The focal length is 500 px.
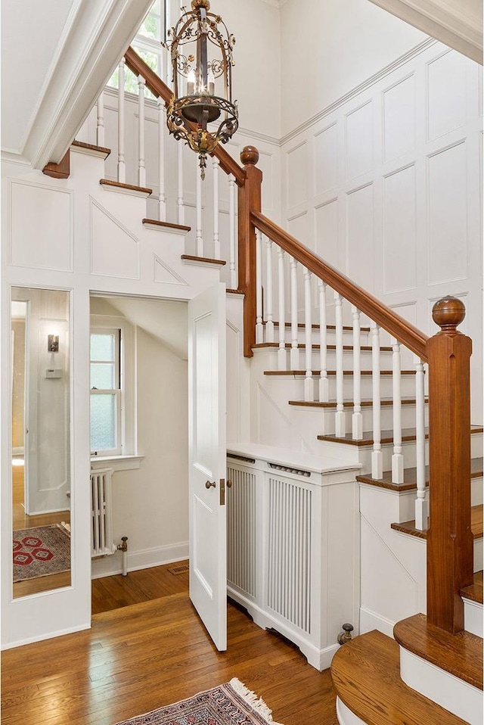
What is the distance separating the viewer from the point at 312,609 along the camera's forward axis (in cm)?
243

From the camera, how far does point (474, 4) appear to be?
4.74ft

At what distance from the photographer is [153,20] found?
4695 millimetres

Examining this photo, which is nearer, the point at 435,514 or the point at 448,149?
the point at 435,514

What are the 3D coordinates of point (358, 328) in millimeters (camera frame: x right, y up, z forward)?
(613, 176, 2602)

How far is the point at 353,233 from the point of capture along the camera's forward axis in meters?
4.27

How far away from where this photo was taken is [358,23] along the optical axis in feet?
13.9

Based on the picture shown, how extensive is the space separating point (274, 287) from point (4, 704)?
385 centimetres

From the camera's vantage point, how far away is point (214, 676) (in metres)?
2.31

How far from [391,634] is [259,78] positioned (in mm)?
5072

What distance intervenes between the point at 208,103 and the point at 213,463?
1723mm

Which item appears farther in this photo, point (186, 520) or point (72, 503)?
point (186, 520)

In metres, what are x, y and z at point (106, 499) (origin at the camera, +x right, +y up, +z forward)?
(-1.09, -1.10, 3.99)

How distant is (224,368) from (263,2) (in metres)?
4.57

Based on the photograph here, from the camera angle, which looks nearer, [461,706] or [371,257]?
[461,706]

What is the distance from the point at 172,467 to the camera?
441 cm

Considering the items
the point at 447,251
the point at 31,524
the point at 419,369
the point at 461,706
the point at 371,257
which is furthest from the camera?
the point at 371,257

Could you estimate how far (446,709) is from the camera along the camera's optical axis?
1.72 m

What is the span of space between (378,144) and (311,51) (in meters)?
1.54

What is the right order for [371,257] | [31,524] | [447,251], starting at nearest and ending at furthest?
[31,524]
[447,251]
[371,257]

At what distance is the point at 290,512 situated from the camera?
2.62m

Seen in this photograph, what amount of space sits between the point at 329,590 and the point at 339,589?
68 millimetres

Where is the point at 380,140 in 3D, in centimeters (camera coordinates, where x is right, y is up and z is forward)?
(111, 178, 398)
